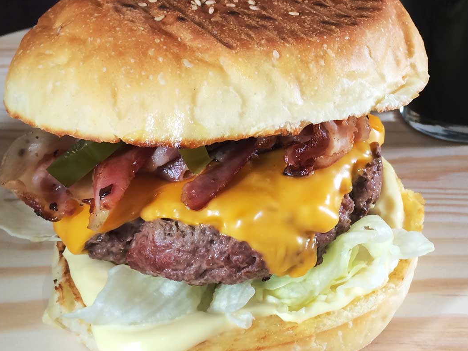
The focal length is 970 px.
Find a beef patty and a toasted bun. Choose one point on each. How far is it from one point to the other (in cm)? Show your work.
Beef patty: pixel (215, 246), depth ≈ 28.1 cm
Toasted bun: pixel (213, 53), depth ≈ 26.9 cm
Offset in the image plane ≈ 5.5 cm
Depth offset = 28.1 − 26.9 = 1.2 cm
Total distance = √(offset in the image plane² + depth offset²) = √(5.5² + 1.2²) = 5.6 cm
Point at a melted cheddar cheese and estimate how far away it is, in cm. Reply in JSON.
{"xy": [246, 206], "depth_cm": 27.7}
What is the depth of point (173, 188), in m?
0.282
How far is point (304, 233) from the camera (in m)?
0.280
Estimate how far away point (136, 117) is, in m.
0.262
